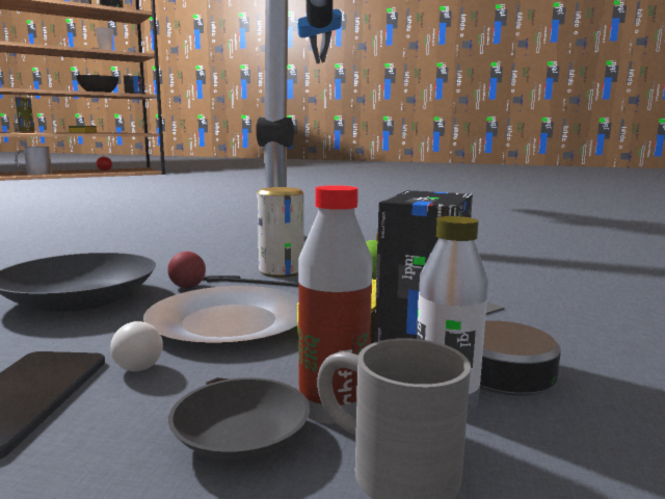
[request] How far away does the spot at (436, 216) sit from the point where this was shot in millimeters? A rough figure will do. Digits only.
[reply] 421
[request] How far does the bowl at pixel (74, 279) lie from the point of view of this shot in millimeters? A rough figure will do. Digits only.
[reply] 691
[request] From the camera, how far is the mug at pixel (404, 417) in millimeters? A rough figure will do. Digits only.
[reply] 282
